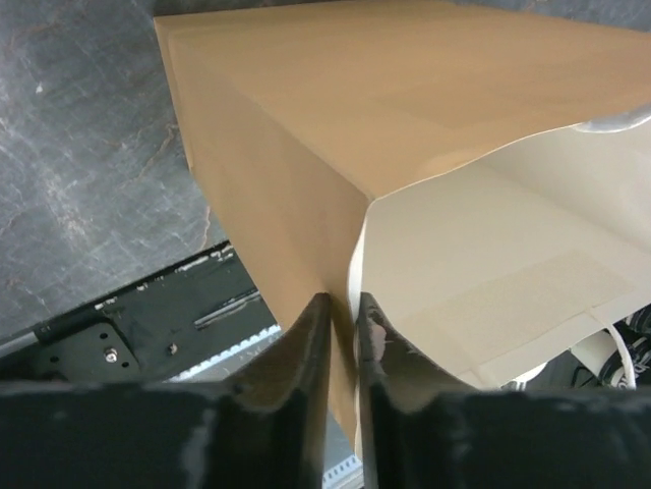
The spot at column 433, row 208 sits 300 mm from the camera.
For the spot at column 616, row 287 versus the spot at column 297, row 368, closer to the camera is the spot at column 297, row 368.
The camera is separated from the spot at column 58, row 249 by 338 mm.
